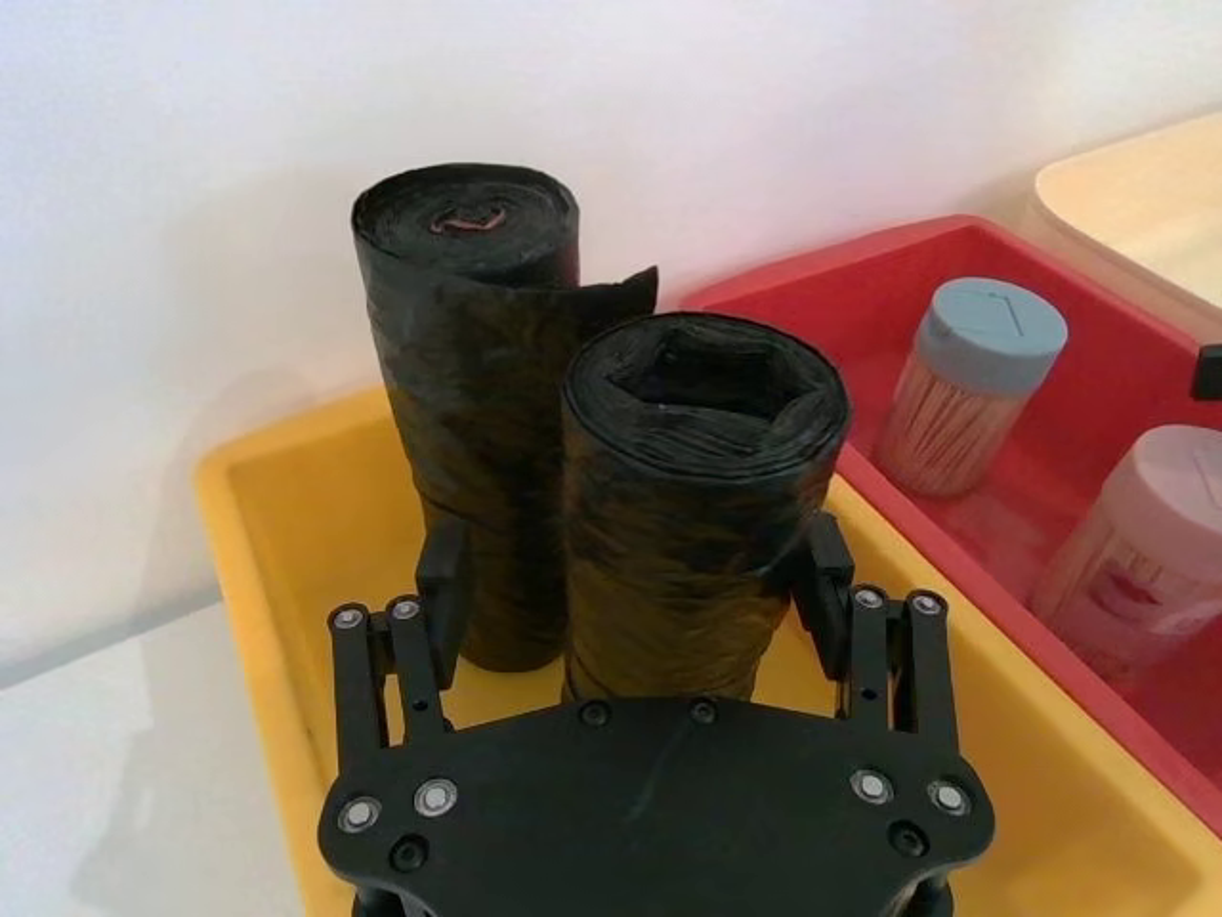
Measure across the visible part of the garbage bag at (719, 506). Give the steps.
True size ≈ 4.4 cm
Endpoints: (564, 506), (820, 506)
Size in pixels = 820 - 564 = 256 px
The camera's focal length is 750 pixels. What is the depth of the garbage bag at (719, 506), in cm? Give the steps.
Depth = focal length × true size / size in pixels = 750 × 4.4 / 256 = 12.9 cm
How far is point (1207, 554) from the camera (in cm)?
21.8
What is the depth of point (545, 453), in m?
0.178
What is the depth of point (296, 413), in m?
0.261
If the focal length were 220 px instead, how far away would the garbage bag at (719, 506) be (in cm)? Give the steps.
Depth = focal length × true size / size in pixels = 220 × 4.4 / 256 = 3.8 cm
